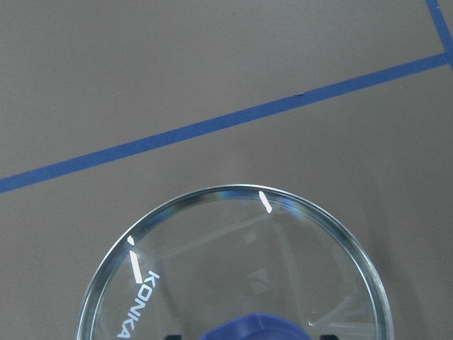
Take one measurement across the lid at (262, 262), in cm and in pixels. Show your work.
True span: about 17.0 cm
Endpoints: (102, 262), (370, 262)
Span in the image = 370 - 102 = 268 px
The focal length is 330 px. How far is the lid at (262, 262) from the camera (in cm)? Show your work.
Depth = focal length * true span / span in the image = 330 * 17.0 / 268 = 20.9 cm
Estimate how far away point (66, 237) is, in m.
0.236
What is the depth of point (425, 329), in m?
0.239
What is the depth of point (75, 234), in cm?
23.6
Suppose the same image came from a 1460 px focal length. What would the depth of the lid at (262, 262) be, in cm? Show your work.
Depth = focal length * true span / span in the image = 1460 * 17.0 / 268 = 92.6 cm
